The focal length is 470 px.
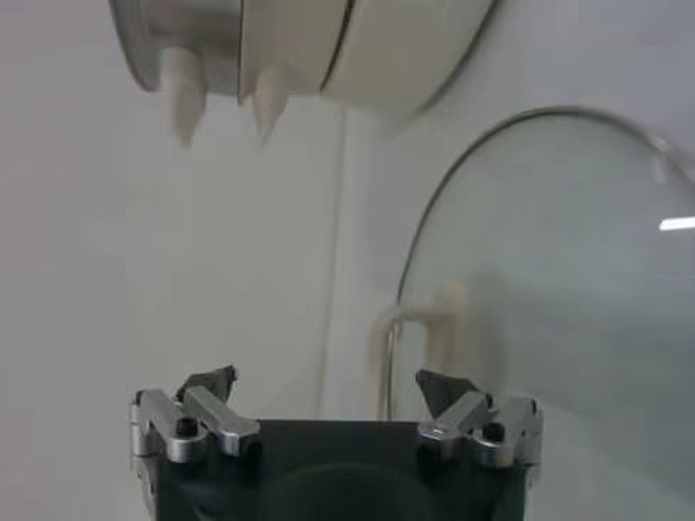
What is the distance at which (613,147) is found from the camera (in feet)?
0.643

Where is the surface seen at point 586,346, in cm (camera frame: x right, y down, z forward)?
(9.9, 3.6, 20.1)

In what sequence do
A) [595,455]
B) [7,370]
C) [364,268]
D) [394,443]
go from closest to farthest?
[394,443] → [595,455] → [364,268] → [7,370]

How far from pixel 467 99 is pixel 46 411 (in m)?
0.616

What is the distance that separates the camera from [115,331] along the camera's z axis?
591 millimetres

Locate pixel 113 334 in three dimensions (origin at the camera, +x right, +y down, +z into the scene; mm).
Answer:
(-310, 98, 590)

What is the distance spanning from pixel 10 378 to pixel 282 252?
0.389 meters

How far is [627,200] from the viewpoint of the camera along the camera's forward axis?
0.614 feet

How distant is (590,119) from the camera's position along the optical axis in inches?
8.20

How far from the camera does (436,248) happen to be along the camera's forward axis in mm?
339

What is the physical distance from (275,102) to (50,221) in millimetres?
433

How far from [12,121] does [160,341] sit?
34.5 cm

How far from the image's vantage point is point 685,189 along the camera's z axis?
0.166 m

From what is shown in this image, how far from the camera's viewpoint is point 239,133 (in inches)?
24.76

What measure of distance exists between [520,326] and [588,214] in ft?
0.216

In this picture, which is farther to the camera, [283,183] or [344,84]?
[283,183]

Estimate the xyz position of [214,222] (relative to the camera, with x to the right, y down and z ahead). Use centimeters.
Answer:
(-18.2, -5.1, 62.0)

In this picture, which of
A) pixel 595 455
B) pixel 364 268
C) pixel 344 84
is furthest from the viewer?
pixel 364 268

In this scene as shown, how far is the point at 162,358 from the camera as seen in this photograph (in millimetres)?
603

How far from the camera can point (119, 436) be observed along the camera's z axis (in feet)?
1.938

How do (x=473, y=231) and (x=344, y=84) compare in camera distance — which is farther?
(x=344, y=84)

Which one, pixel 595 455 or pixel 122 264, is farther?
pixel 122 264

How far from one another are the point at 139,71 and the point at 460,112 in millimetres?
219
